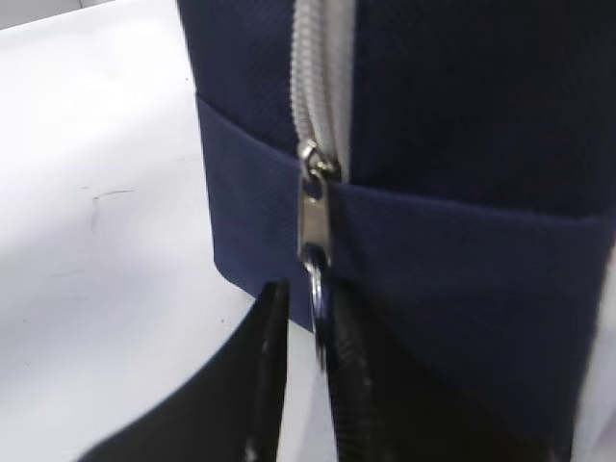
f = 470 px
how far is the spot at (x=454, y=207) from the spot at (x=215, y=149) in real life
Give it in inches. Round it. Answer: 3 inches
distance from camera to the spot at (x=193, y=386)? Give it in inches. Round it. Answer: 3 inches
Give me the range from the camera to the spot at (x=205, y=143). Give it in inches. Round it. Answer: 5 inches
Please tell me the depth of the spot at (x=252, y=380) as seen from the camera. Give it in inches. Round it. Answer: 3 inches
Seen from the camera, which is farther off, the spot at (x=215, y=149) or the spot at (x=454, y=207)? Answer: the spot at (x=215, y=149)
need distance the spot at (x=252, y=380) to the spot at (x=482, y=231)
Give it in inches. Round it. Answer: 2 inches
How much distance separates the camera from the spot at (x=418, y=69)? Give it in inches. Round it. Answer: 3 inches
